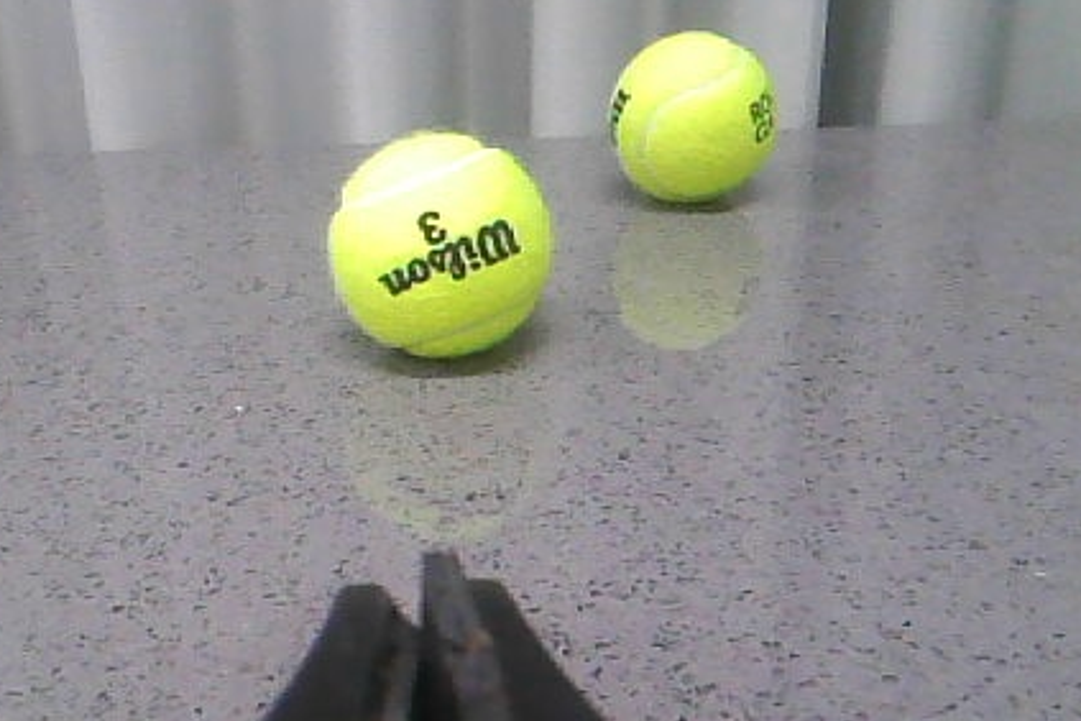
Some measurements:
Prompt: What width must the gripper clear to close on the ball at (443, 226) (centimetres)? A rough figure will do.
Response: 6

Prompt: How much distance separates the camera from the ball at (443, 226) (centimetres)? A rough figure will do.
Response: 35

